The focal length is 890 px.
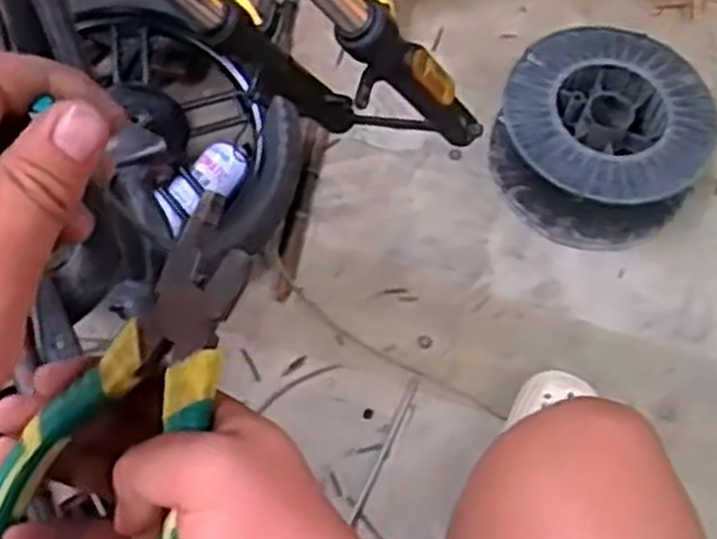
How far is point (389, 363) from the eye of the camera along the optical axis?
42.88 inches

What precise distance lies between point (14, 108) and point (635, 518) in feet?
1.051

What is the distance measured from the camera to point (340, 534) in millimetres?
329

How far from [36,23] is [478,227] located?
0.737 meters

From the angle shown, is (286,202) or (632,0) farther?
(632,0)

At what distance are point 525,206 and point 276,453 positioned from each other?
0.919 m

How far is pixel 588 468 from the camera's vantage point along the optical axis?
1.440 ft

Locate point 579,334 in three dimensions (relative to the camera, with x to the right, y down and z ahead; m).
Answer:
(0.278, 0.081, 1.113)

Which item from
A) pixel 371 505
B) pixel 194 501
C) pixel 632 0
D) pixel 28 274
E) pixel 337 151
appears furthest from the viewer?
pixel 632 0

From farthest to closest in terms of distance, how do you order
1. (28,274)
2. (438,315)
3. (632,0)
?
1. (632,0)
2. (438,315)
3. (28,274)

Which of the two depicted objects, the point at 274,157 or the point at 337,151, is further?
the point at 337,151

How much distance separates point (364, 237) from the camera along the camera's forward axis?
1.192 m

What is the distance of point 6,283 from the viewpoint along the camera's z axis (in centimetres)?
24.3

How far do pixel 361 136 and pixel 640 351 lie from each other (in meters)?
0.476

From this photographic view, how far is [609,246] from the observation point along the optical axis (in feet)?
3.869

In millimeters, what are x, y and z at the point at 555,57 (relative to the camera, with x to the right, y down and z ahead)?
(258, -277, 1164)

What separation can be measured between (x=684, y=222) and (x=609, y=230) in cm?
11.7

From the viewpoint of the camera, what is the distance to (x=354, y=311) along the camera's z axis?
44.50 inches

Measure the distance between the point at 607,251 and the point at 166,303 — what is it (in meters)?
0.917

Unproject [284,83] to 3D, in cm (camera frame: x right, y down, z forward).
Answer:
(-7.0, -17.6, 85.0)

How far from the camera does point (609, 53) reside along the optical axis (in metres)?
1.180

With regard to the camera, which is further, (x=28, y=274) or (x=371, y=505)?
(x=371, y=505)

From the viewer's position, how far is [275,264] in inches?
44.97
